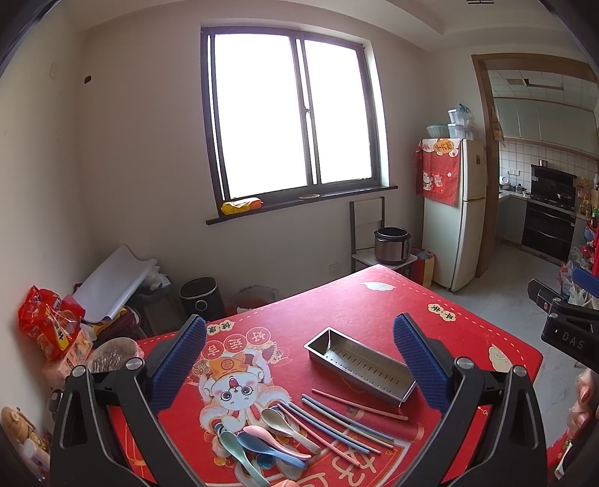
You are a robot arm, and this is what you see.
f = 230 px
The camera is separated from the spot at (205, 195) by 125.6 centimeters.
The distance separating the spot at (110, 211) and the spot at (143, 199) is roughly 23.1 centimeters.
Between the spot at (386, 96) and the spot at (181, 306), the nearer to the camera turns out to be the spot at (181, 306).
